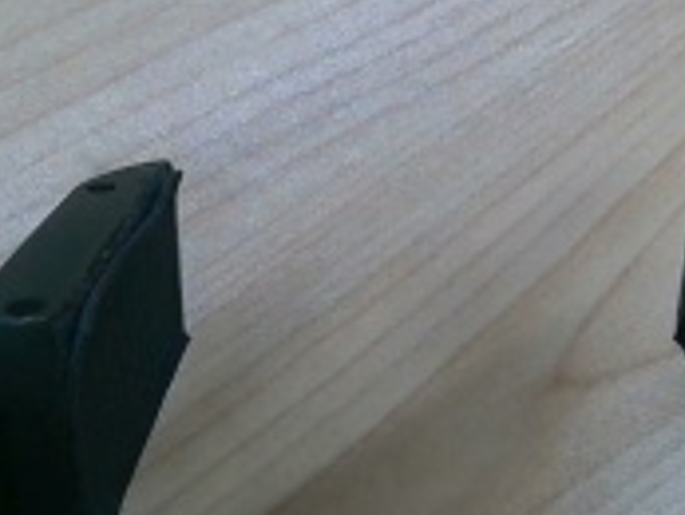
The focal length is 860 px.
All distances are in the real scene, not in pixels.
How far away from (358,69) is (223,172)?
0.03 m

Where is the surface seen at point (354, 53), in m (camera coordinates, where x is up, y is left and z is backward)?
(0.032, -0.002, -0.132)

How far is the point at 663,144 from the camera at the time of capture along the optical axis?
5.21 inches

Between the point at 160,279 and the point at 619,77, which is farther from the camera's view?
the point at 619,77

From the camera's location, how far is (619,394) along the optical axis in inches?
4.77

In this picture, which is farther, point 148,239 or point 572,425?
point 572,425

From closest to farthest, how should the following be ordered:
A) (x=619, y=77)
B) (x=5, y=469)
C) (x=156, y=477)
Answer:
(x=5, y=469) → (x=156, y=477) → (x=619, y=77)

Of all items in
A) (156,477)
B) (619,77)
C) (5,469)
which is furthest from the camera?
(619,77)

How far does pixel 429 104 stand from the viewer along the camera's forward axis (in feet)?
0.43

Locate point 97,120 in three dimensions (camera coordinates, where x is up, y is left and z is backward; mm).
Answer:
(20, 36, -126)

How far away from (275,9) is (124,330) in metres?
0.07

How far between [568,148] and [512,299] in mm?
26

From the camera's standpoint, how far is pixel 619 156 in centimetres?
13.1

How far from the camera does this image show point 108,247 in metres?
0.08

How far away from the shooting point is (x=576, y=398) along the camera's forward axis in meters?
0.12

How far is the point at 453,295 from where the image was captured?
12.3 centimetres

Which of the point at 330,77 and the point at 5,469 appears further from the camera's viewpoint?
the point at 330,77

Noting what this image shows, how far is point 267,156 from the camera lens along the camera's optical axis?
12.6 cm

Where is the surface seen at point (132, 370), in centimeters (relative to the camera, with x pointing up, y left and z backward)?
(-1.0, 2.0, -8.2)

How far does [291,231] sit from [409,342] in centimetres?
2.3

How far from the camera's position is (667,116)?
0.13 metres

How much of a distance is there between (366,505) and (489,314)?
3.1cm
